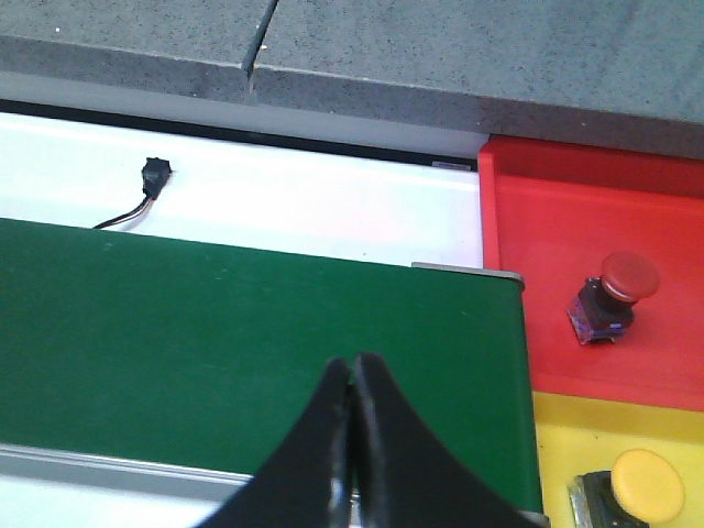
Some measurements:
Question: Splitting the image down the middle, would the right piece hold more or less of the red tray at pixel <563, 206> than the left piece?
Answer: More

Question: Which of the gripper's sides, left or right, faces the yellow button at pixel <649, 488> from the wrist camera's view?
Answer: Right

